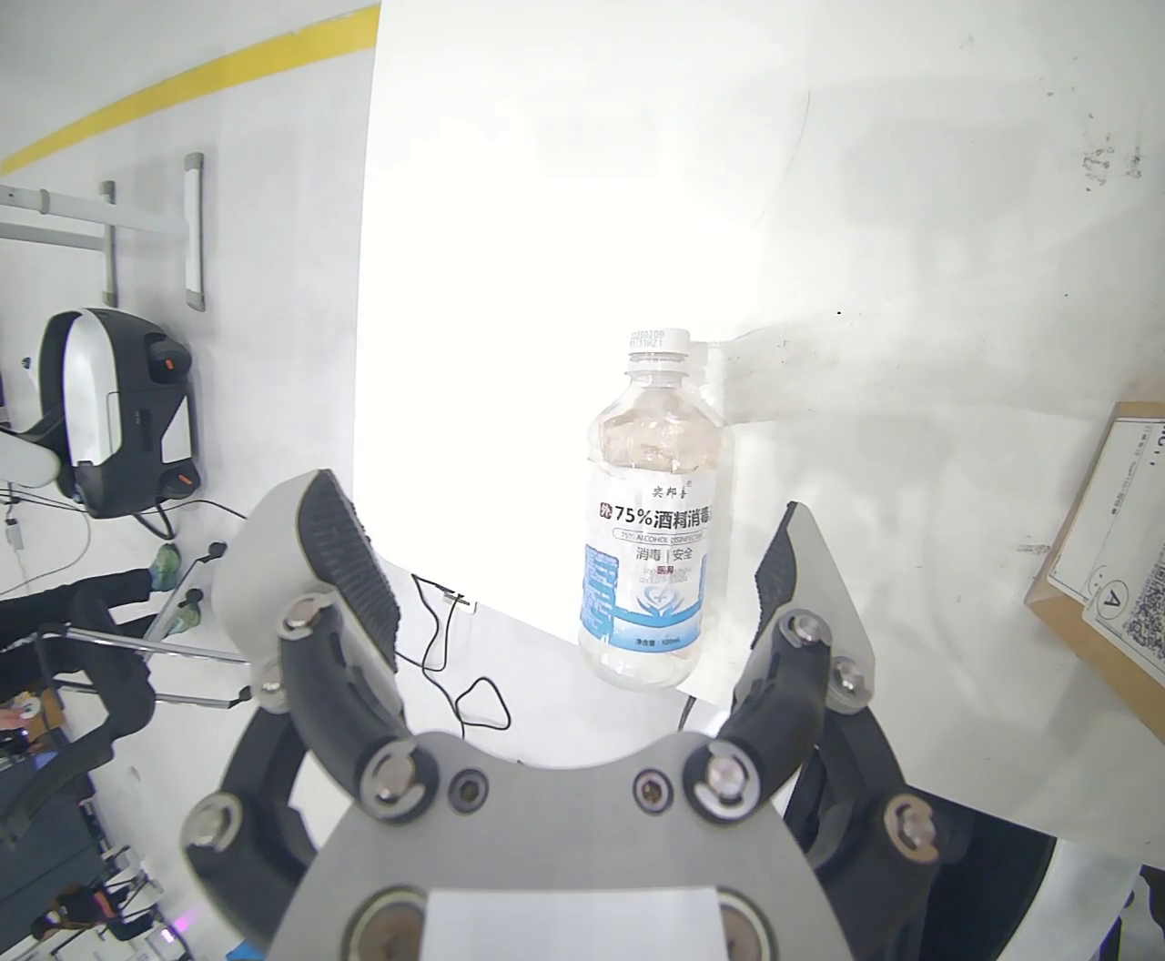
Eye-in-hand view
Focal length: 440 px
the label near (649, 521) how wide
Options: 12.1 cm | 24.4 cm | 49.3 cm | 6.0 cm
6.0 cm
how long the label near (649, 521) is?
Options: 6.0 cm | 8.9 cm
8.9 cm
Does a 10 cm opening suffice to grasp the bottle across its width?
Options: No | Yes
Yes
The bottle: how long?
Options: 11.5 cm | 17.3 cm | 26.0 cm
17.3 cm
